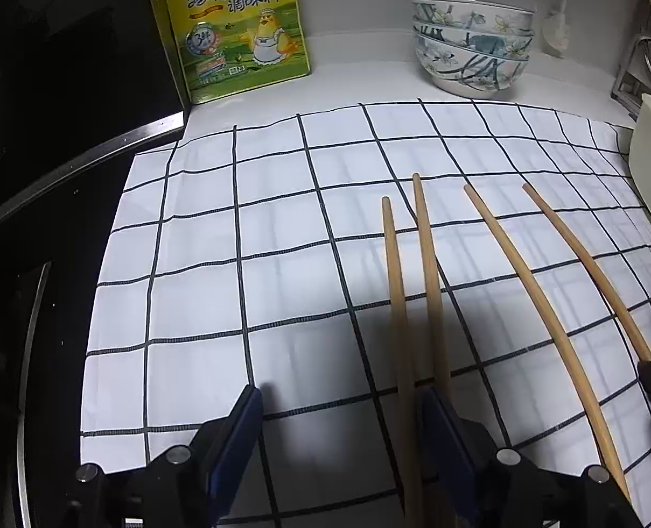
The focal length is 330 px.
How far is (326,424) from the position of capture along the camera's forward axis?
0.367 ft

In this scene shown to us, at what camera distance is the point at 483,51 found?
212 millimetres

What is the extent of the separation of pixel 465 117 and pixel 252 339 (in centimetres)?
22.0

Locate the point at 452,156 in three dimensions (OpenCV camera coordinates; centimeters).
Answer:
(8.3, -7.5, 20.3)

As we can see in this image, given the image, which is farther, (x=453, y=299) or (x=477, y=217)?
(x=477, y=217)

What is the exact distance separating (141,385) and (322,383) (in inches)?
3.07

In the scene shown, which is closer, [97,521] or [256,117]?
[97,521]

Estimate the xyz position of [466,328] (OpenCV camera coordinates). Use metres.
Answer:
(0.061, 0.027, 0.133)

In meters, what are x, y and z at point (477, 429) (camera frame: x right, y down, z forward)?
(0.043, 0.045, 0.076)

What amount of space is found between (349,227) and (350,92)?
0.587 feet

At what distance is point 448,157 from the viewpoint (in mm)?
202

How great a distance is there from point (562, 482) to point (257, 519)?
0.10 m

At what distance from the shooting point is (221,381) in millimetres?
121

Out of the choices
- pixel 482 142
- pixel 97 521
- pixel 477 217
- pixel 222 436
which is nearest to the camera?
pixel 97 521

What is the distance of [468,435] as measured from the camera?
7.3 centimetres

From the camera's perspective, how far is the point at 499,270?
14.9 centimetres

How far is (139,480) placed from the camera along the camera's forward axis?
6.1 centimetres

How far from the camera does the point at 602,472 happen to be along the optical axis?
0.05m

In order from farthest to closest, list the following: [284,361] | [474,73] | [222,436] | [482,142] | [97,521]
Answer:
[474,73] → [482,142] → [284,361] → [222,436] → [97,521]

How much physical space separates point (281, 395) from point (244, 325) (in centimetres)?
3.5

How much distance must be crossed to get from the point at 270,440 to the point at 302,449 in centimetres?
1.3

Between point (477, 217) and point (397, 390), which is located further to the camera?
point (477, 217)

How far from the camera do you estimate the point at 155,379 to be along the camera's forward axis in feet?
0.39
